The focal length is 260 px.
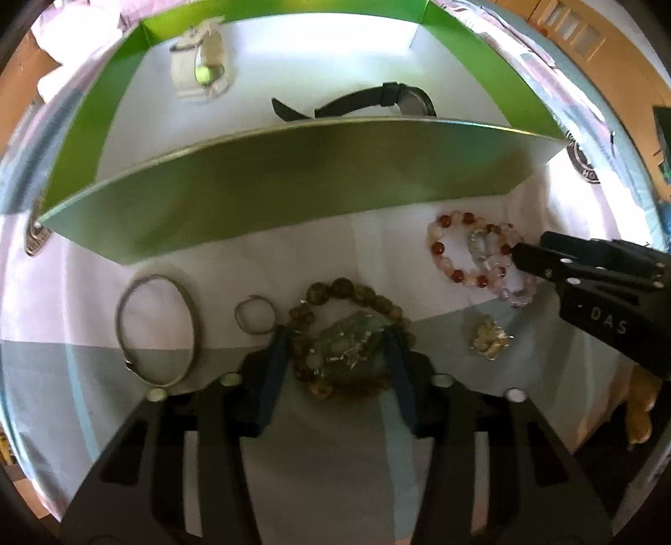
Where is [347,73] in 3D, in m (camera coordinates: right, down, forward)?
(0.011, -0.163, 0.173)

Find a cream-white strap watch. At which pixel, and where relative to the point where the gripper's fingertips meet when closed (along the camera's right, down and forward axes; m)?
[201, 75], offset (-0.092, -0.167, -0.007)

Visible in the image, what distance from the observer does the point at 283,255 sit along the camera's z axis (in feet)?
0.424

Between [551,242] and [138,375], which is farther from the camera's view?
[551,242]

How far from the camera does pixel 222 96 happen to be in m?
0.152

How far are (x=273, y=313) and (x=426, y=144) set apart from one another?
10.1 centimetres

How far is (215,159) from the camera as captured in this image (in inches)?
2.67

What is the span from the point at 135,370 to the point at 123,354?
0.012 metres

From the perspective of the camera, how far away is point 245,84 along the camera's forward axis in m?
0.158

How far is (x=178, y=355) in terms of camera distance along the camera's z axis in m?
0.110

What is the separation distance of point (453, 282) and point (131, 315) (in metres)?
0.185

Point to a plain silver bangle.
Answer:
[157, 329]

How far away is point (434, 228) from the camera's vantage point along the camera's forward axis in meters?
0.144

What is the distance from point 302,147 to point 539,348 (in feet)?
0.630

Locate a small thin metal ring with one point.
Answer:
[253,315]

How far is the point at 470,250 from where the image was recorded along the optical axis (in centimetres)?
14.4

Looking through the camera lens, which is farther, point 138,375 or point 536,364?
point 536,364

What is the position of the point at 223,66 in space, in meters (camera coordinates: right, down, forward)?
(-0.088, -0.159, 0.143)

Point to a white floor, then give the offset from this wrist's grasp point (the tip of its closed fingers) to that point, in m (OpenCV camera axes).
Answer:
(287, 257), offset (-0.024, -0.040, -0.001)

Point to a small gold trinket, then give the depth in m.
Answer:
(490, 337), 0.126 m

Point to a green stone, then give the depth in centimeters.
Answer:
(347, 335), 11.5 centimeters

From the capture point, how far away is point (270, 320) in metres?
0.121

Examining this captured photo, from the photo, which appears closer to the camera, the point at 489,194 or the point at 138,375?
the point at 138,375
